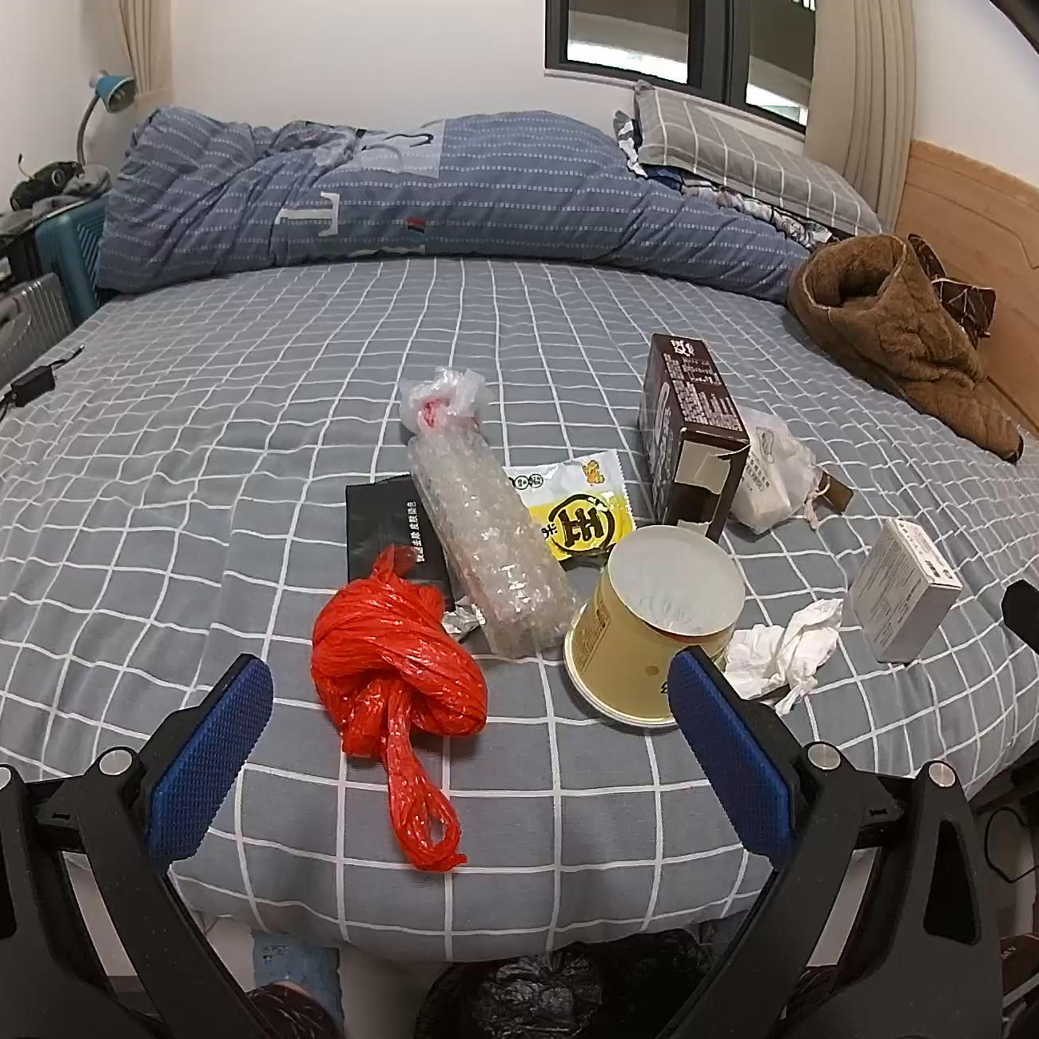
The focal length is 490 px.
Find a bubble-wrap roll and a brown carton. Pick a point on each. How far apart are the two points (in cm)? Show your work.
Bubble-wrap roll: pixel (485, 528), depth ≈ 24.8 cm
Brown carton: pixel (693, 432), depth ≈ 24.9 cm
Difference across the image ≈ 12.7 cm
Depth difference = 24.9 - 24.8 = 0.1 cm
Total distance = √(difference across the image² + depth difference²) = √(12.7² + 0.1²) = 12.7 cm
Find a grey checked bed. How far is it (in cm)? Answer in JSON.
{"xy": [153, 480], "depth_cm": 34.3}
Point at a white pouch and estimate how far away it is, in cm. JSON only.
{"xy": [773, 472], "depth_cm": 31.7}
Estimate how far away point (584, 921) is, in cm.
17.1
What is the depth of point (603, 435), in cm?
39.6
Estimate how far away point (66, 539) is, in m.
0.285
